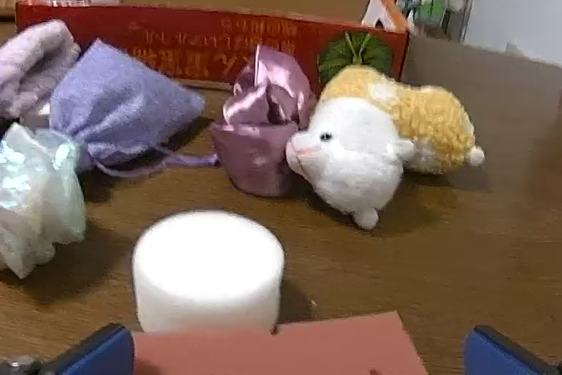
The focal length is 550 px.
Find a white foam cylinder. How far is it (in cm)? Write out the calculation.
Position in the image: (209, 268)
Edge pixels: (131, 272), (284, 270)
Size in the image = √((284 - 131)² + (272 - 270)²) = 153 px
Physical size ≈ 5.9 cm
Depth = focal length × physical size / size in the image = 550 × 5.9 / 153 = 21.2 cm
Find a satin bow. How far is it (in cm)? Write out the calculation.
Position in the image: (264, 122)
Edge pixels: (221, 111), (297, 131)
Size in the image = √((297 - 221)² + (131 - 111)²) = 79 px
Physical size ≈ 4.3 cm
Depth = focal length × physical size / size in the image = 550 × 4.3 / 79 = 29.9 cm
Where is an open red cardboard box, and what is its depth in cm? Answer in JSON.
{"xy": [213, 27], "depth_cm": 40.2}
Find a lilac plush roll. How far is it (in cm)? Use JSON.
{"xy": [16, 71], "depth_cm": 31.5}
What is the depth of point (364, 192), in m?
0.277
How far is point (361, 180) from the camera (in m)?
0.275
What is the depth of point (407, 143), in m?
0.284
